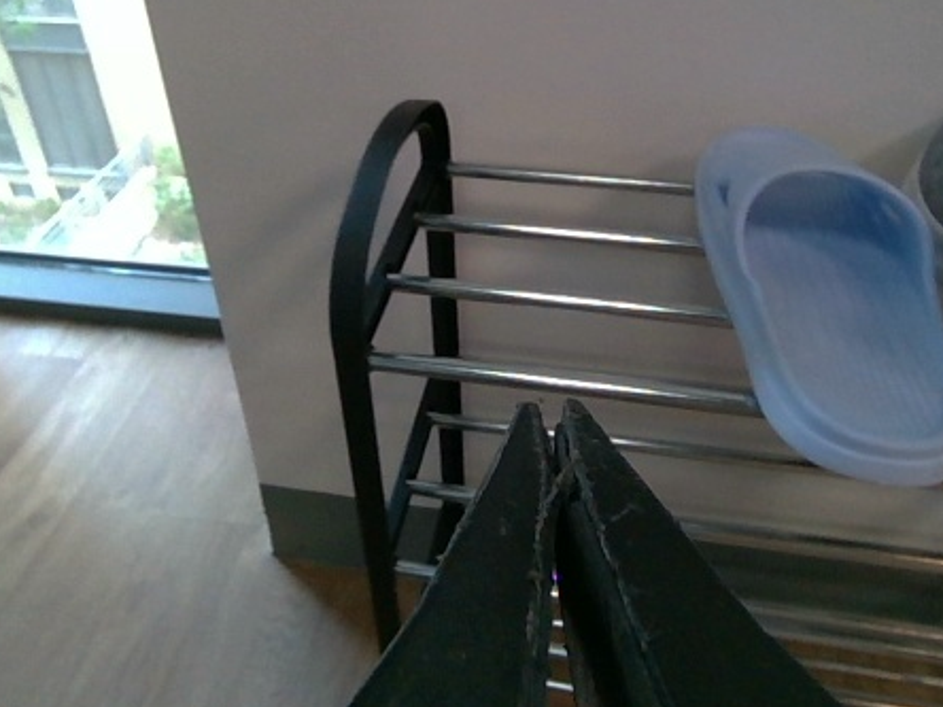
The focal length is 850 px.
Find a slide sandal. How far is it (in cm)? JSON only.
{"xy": [818, 249], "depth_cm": 42.3}
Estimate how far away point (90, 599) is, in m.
0.856
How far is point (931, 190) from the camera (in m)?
0.440
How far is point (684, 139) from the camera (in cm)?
53.9
